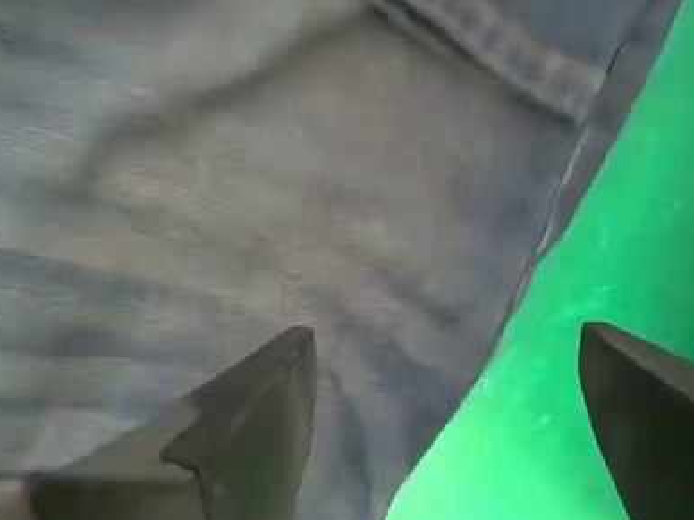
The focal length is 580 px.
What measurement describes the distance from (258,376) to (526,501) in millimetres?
214

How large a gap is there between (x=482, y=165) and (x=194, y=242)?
10.6cm

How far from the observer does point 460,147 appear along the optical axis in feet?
0.686

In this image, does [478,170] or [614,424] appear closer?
[614,424]

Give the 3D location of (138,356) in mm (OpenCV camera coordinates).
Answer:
(-67, 31, 192)

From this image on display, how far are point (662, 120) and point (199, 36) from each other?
0.186 meters

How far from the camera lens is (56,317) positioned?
183 mm

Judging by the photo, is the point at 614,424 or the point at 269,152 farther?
the point at 269,152

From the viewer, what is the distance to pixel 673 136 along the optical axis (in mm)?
237

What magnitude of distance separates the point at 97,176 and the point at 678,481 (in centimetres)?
17.0

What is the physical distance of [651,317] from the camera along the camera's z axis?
0.249 metres

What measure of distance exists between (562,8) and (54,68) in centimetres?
17.5

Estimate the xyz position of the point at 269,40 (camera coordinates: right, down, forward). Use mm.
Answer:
(-24, -70, 186)

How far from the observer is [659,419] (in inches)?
2.97

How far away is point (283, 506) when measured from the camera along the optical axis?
0.287 ft

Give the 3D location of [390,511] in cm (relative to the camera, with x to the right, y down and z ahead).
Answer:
(1.9, 10.4, 23.7)

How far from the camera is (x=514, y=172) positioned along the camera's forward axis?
21.9 cm

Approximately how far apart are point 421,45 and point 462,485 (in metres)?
0.178

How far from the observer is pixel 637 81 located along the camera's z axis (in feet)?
0.749

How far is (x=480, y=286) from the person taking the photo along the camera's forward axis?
221 mm

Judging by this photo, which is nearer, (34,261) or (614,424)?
(614,424)
